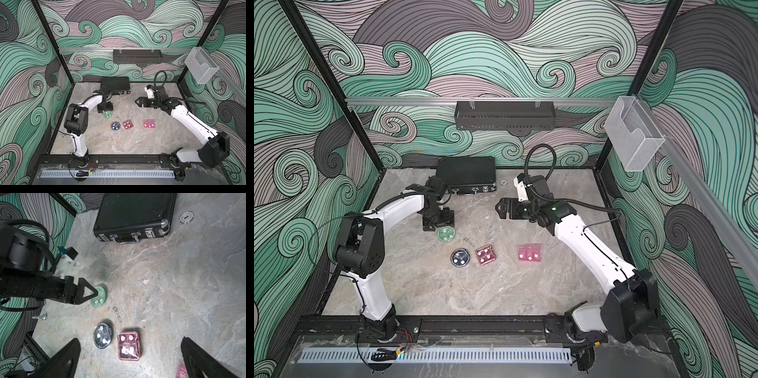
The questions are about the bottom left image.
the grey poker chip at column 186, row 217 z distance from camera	32 cm
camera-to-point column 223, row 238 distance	26 cm
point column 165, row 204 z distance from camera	30 cm
